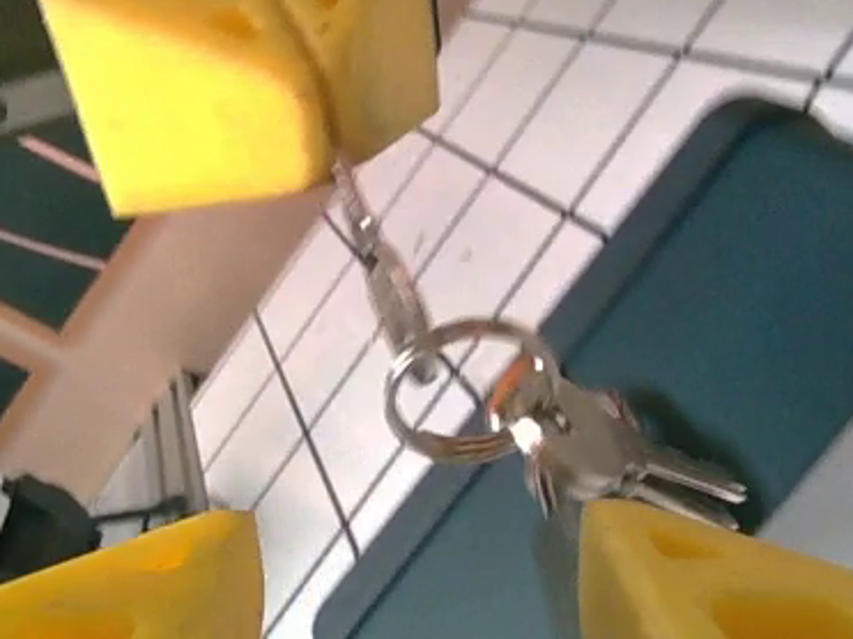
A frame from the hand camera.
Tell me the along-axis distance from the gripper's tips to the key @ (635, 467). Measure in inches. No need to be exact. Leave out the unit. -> 2
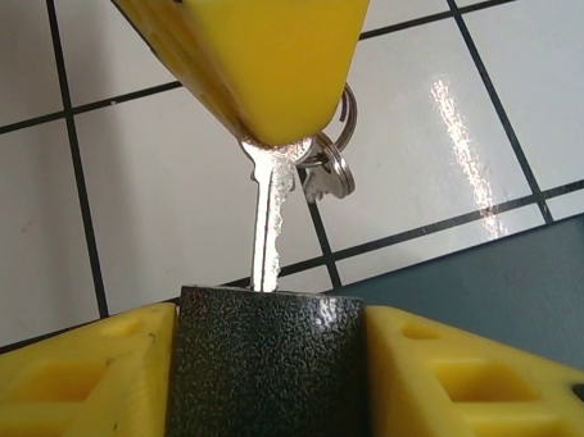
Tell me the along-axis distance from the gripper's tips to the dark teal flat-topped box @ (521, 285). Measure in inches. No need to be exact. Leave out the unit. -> 4
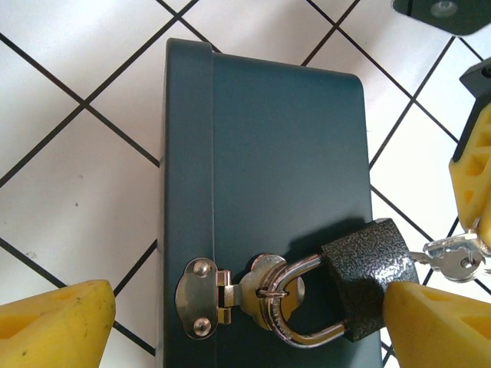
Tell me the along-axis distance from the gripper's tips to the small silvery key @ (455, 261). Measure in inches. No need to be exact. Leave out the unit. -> 1
